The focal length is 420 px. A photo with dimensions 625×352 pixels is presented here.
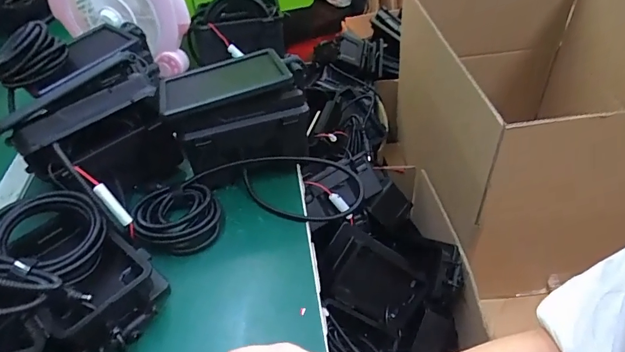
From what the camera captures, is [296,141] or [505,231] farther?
[505,231]

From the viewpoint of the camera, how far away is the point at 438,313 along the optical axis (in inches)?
28.96

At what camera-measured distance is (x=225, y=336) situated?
43.6 centimetres

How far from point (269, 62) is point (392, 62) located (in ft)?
2.289

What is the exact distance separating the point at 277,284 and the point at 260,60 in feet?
0.986

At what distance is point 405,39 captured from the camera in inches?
40.62

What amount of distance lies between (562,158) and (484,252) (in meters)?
0.225

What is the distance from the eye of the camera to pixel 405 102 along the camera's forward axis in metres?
1.162

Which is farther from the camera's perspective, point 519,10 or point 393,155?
point 393,155

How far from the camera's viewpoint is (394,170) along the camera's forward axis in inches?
35.89

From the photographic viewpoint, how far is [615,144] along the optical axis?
2.035 feet

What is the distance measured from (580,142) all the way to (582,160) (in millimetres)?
40

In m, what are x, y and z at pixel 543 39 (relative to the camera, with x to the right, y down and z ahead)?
(0.592, -0.349, 1.067)

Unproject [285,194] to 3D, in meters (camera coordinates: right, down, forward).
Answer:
(-0.040, 0.026, 0.607)

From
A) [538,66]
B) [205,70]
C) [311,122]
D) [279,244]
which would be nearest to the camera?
[279,244]

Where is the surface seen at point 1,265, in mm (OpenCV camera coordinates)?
(-298, 86, 400)

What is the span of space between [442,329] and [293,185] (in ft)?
1.310

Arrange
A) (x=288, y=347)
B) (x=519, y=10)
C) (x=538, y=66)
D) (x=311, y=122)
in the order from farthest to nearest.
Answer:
(x=538, y=66) → (x=519, y=10) → (x=311, y=122) → (x=288, y=347)

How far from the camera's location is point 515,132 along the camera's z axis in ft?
1.916

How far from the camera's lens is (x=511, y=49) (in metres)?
1.050

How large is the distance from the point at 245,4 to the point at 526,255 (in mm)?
693

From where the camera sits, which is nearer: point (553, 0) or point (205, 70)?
point (205, 70)

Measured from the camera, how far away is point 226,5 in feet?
2.551
